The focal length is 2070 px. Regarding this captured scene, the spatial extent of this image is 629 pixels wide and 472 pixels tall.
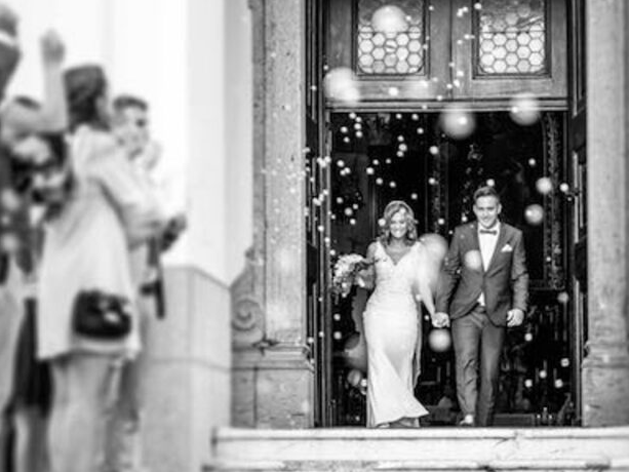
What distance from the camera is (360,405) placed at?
13073mm

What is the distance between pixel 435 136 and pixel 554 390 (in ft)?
6.57

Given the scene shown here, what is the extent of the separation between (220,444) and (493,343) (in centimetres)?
291

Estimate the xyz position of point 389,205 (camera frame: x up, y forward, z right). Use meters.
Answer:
(0.16, 10.85, 0.39)

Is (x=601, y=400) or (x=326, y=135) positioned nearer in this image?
(x=601, y=400)

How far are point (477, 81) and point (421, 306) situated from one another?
3544 mm

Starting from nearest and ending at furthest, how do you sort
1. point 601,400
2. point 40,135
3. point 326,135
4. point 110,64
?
point 40,135
point 110,64
point 601,400
point 326,135

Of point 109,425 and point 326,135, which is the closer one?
point 109,425

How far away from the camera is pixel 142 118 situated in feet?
19.6

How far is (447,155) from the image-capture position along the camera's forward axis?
14.0 metres

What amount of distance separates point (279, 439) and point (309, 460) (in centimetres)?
17

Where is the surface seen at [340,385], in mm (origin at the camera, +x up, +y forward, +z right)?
(-932, 12884, 160)

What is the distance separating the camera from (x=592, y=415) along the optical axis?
8.48m

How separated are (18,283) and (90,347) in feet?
0.96

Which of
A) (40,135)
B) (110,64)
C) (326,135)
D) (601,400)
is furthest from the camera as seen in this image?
(326,135)

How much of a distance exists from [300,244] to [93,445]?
341cm

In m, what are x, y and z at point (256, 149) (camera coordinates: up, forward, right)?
(0.38, 9.02, -0.25)

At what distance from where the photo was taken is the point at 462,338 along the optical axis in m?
10.3

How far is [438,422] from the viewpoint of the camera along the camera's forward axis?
13.0 meters

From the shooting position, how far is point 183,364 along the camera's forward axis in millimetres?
7103

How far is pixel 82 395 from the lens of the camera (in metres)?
5.67

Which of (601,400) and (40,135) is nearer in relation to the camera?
(40,135)

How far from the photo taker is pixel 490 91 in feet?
34.2
